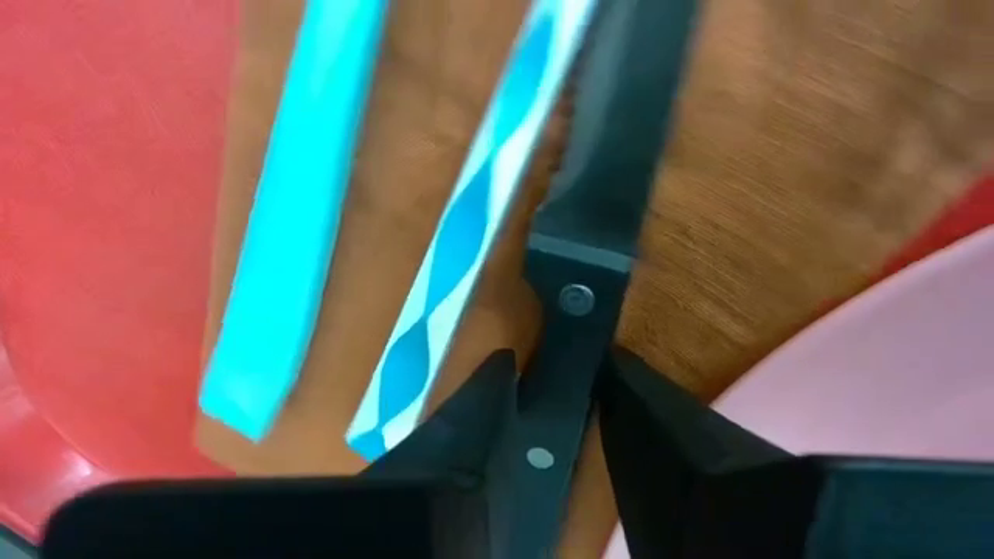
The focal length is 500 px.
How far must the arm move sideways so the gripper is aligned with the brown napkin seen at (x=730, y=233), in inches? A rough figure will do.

right 1 in

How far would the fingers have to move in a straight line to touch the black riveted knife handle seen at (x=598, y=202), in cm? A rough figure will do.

4 cm

